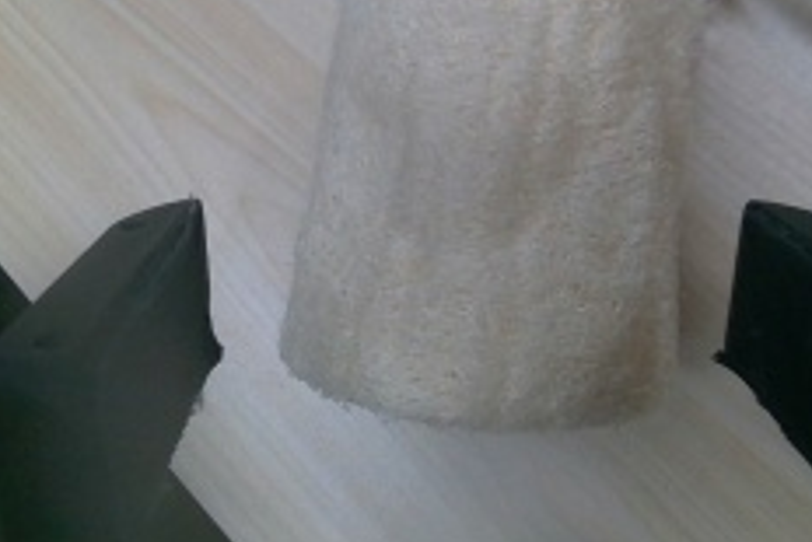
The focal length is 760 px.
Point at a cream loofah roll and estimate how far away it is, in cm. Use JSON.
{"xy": [498, 183], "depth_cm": 10.9}
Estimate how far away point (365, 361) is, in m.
0.111
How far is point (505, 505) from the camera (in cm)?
16.8
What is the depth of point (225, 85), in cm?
19.3
